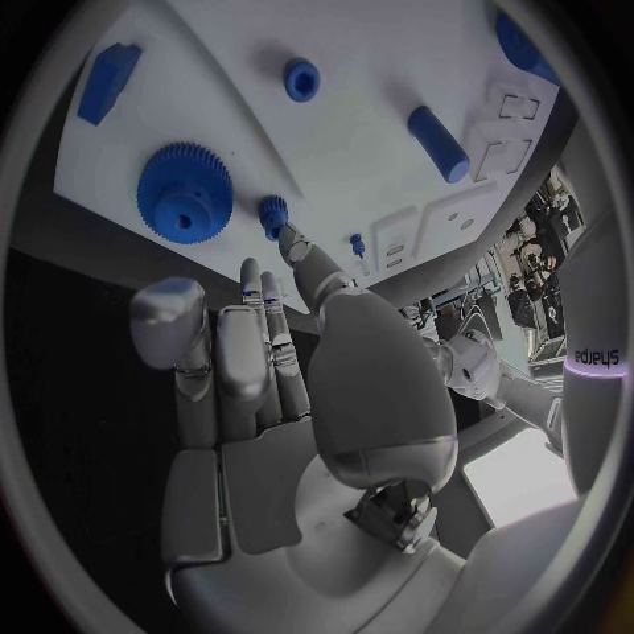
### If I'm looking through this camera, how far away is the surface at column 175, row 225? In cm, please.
8.1 cm

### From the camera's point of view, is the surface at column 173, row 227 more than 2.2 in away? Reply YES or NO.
YES

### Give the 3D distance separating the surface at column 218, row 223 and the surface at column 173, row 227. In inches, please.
1.1 in

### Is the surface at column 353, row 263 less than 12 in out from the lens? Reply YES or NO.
YES

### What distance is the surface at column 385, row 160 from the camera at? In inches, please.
3.9 in

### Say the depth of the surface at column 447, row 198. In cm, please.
14.6 cm

